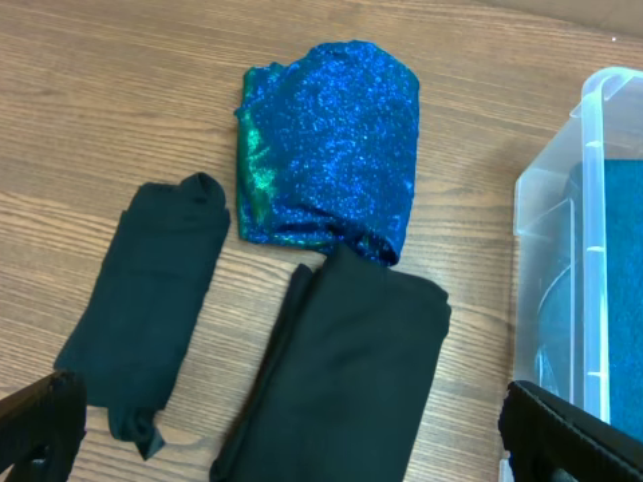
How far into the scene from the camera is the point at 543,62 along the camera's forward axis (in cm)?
51.7

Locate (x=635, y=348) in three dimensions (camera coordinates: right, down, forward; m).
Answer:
(0.241, 0.083, 0.349)

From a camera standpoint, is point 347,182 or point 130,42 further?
point 130,42

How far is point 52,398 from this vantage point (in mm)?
81

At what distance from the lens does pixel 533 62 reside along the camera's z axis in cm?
51.5

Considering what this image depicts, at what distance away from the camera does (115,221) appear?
40.0 centimetres

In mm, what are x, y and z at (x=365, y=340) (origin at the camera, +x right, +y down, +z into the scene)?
(33, 77, 339)

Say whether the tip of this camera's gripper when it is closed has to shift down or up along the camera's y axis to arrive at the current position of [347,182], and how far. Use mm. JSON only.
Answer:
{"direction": "up", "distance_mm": 82}

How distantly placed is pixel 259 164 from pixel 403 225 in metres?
0.14

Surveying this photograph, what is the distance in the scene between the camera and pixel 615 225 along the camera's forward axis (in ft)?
1.24

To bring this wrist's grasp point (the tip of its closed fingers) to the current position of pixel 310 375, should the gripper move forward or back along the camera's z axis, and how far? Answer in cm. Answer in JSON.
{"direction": "forward", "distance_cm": 23.4}

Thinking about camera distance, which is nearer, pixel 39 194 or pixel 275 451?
pixel 275 451

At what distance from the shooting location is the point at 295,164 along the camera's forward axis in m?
0.36

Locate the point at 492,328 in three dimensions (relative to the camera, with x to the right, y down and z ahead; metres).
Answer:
(0.155, 0.080, 0.407)

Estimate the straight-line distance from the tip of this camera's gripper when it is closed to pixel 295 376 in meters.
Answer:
0.24

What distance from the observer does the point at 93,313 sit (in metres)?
0.35

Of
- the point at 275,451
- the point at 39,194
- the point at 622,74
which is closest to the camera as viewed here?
the point at 275,451

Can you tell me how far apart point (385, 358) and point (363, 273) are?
67 mm

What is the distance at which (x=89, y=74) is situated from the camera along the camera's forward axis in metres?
0.45

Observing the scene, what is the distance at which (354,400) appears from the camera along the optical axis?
32.4 centimetres

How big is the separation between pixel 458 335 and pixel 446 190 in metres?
0.14

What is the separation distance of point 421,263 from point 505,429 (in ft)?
1.08

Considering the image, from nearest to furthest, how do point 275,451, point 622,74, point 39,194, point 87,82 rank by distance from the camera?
point 275,451 → point 622,74 → point 39,194 → point 87,82

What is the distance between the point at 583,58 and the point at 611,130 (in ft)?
0.64

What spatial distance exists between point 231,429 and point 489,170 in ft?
1.16

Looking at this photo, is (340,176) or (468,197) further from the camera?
(468,197)

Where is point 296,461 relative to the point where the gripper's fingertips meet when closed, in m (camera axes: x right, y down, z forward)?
(-0.011, 0.124, 0.214)
